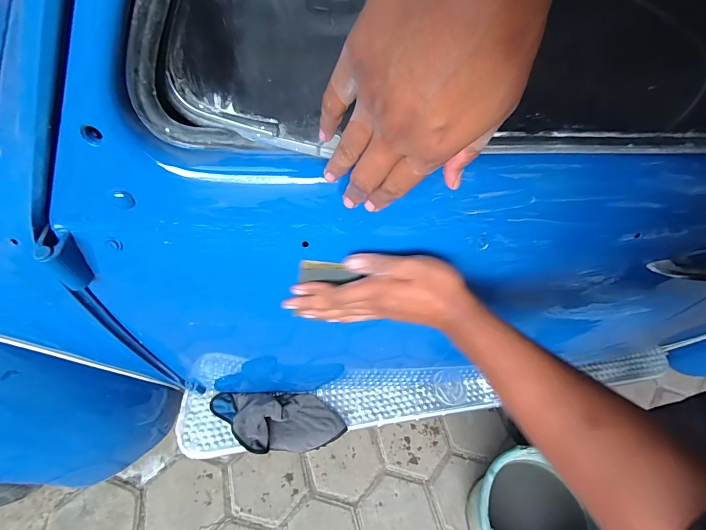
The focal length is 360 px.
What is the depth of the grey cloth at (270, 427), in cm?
83.8
